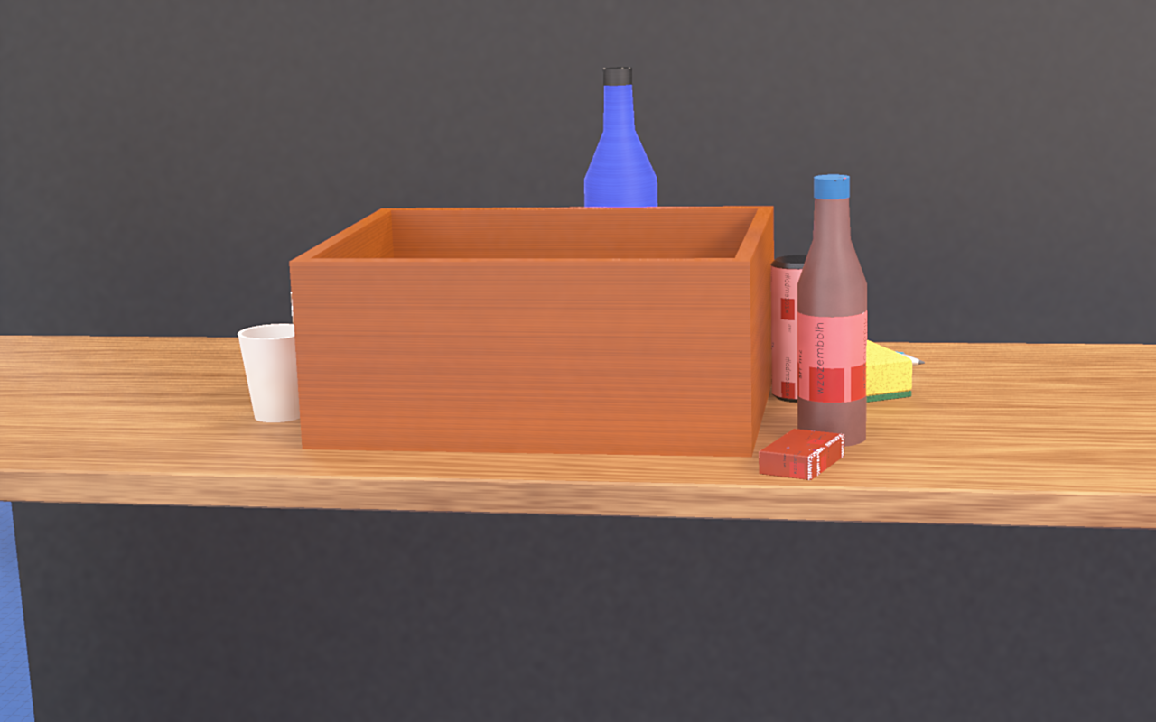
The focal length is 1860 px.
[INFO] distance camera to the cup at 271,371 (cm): 173
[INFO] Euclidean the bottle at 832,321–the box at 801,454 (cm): 13
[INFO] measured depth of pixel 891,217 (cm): 221
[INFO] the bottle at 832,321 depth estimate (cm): 159
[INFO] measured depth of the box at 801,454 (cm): 152
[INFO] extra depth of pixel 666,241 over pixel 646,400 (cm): 26
